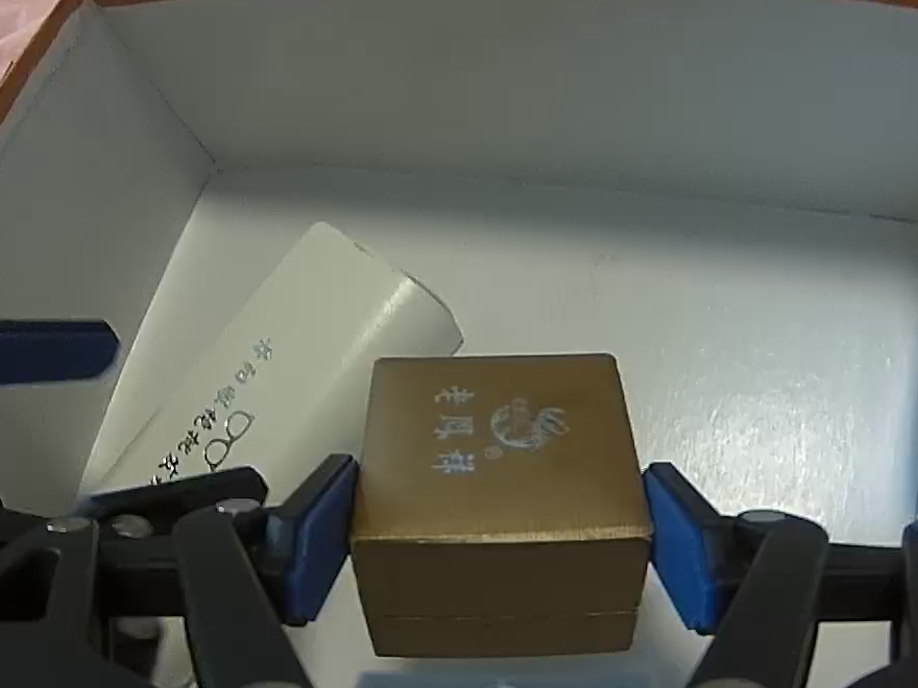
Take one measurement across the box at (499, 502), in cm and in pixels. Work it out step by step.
Actual size ≈ 6.3 cm
Edges: (497, 357), (503, 656)
Size in the image = √((503 − 497)² + (656 − 357)²) = 299 px
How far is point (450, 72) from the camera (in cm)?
24.1
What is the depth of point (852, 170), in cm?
23.2
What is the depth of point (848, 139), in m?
0.220
